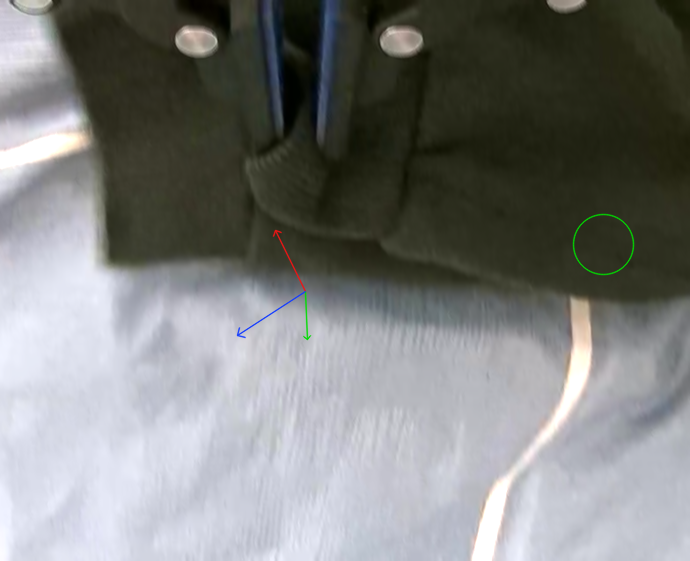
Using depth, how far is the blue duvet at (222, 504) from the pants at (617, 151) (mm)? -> 173 mm.
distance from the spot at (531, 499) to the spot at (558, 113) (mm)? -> 150 mm.
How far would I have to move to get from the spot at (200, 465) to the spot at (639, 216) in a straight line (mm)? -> 162 mm.
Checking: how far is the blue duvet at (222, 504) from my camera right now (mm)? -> 180 mm.
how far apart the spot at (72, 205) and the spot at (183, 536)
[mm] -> 126 mm.
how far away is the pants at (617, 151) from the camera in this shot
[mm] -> 134 mm.
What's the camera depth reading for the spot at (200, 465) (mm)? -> 175 mm.
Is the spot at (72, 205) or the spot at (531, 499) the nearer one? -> The spot at (72, 205).
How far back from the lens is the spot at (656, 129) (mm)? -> 133 mm.
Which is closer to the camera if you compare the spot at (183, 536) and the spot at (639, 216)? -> The spot at (639, 216).
